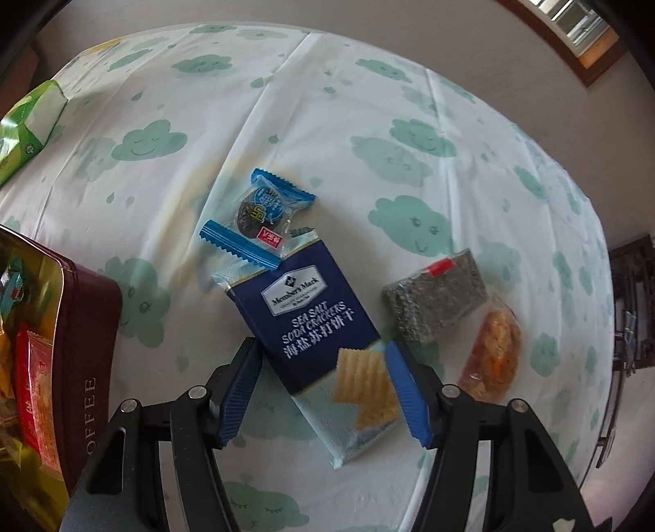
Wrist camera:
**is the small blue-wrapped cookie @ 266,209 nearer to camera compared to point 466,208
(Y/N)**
Y

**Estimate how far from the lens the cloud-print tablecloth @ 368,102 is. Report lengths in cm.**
about 18.8 cm

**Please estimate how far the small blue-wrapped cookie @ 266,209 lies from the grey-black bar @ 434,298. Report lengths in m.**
about 0.099 m

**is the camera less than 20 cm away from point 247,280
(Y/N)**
Y

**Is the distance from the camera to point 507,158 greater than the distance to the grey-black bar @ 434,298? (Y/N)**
Y

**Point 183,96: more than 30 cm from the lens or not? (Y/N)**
N

